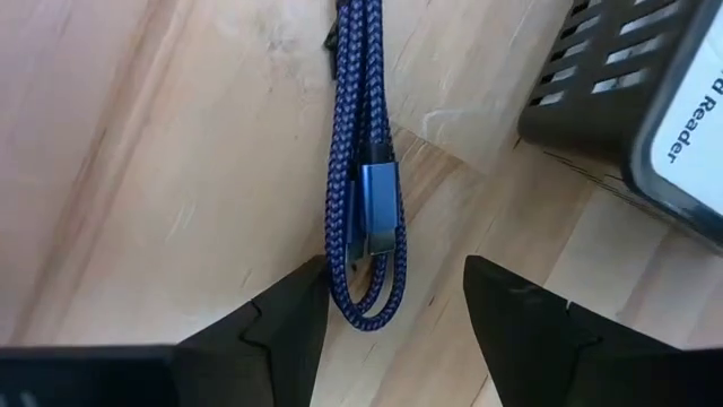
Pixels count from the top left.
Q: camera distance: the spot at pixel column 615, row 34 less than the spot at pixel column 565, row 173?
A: yep
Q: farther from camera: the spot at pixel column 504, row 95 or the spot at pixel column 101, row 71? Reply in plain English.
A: The spot at pixel column 504, row 95 is further.
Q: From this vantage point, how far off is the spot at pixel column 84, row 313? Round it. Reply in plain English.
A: 8 cm, roughly.
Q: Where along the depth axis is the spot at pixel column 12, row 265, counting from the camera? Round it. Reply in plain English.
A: I'd say 8 cm.
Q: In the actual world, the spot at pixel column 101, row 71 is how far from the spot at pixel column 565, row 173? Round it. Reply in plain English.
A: About 12 cm apart.
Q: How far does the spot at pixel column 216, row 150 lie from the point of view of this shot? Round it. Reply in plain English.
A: Maybe 8 cm.
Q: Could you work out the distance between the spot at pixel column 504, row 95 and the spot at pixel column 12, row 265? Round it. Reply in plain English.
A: Roughly 12 cm in a straight line.
